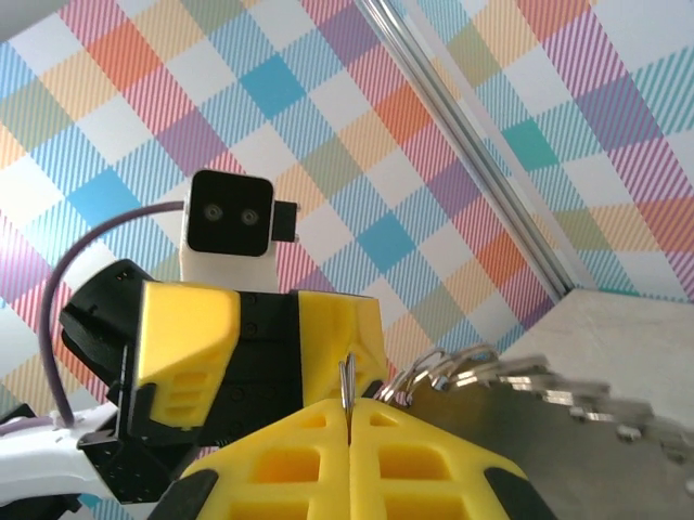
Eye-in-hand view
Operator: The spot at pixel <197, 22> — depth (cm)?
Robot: 72.5
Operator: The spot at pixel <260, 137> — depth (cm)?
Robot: 75.5
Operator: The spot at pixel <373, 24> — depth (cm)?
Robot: 79.0
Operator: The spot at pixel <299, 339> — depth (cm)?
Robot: 19.8
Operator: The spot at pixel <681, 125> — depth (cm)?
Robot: 48.3
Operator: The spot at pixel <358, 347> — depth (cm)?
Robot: 14.5
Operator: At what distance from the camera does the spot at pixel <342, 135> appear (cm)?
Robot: 78.6
